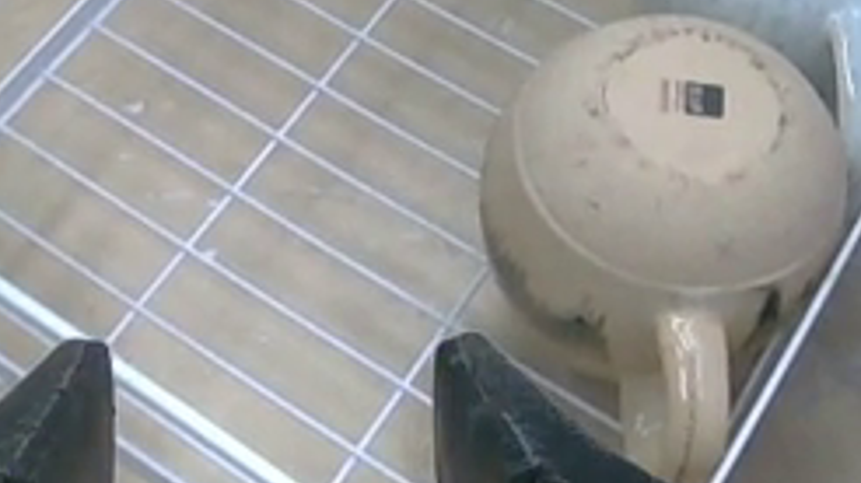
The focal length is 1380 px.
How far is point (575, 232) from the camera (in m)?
0.364
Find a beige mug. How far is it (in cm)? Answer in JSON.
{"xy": [666, 169], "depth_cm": 35.5}
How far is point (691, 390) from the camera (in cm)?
35.2
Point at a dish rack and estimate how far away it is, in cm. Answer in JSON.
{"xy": [208, 176], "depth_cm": 51.2}
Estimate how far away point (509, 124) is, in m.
0.387
